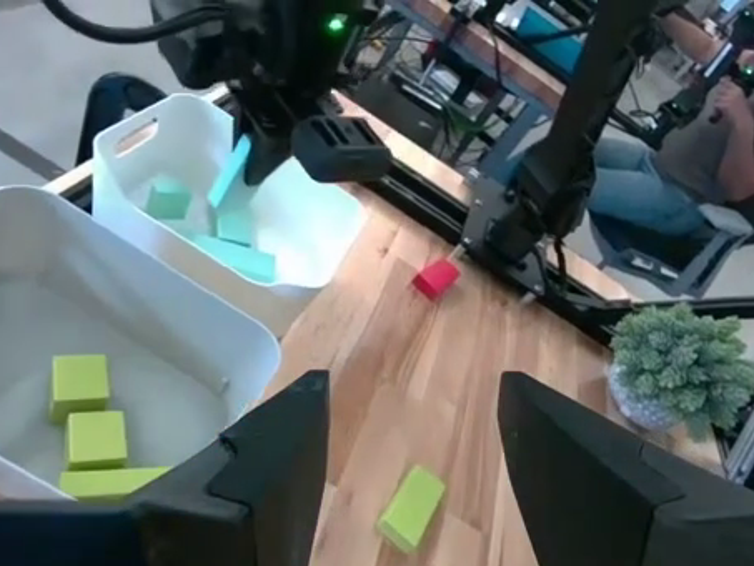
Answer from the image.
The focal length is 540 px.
The real-world width of the yellow-green block seen at (416, 498) is close to 32mm.
In the depth comparison of the red block seen at (440, 275) and the teal block seen at (168, 193), the closer one is the teal block.
Along the camera's viewing axis, the yellow-green block seen at (416, 498) is 404mm out.
